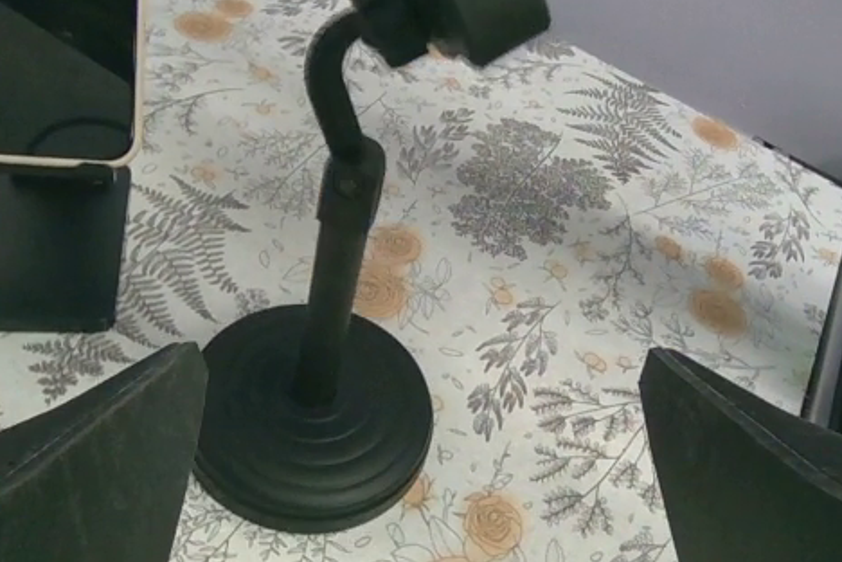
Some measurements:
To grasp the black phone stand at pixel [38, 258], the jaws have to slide left.
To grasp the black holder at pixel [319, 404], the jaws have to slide left.
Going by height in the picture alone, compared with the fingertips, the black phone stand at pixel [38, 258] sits higher.
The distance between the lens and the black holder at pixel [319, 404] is 33.6 cm.
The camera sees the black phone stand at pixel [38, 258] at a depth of 36.8 cm.
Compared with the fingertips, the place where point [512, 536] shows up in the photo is lower.
